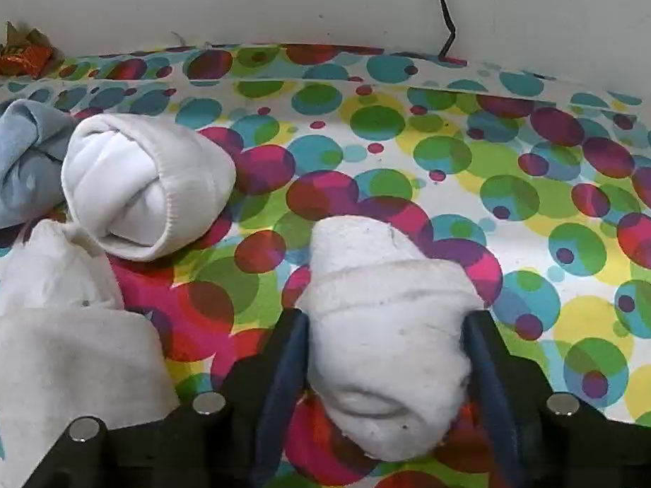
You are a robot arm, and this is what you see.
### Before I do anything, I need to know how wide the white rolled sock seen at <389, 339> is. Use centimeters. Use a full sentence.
The real-world width of the white rolled sock seen at <389, 339> is close to 3.9 cm.

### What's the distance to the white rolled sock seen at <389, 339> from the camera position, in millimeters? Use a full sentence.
Along the camera's viewing axis, the white rolled sock seen at <389, 339> is 97 mm out.

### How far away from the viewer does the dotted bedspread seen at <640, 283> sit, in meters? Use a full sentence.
From the viewpoint of this photo, the dotted bedspread seen at <640, 283> is 0.143 m away.

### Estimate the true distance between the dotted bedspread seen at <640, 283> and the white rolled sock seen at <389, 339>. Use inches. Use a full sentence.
Going straight from the dotted bedspread seen at <640, 283> to the white rolled sock seen at <389, 339> covers 4.2 in.

